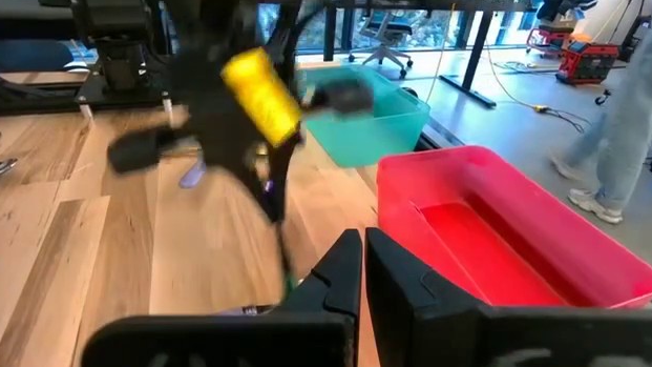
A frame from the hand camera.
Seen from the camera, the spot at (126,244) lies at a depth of 299 mm.
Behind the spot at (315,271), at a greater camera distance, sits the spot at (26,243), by 216 mm.
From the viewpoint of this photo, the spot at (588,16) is 4194 mm away.
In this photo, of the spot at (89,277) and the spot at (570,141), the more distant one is the spot at (570,141).
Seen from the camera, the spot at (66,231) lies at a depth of 305 mm.
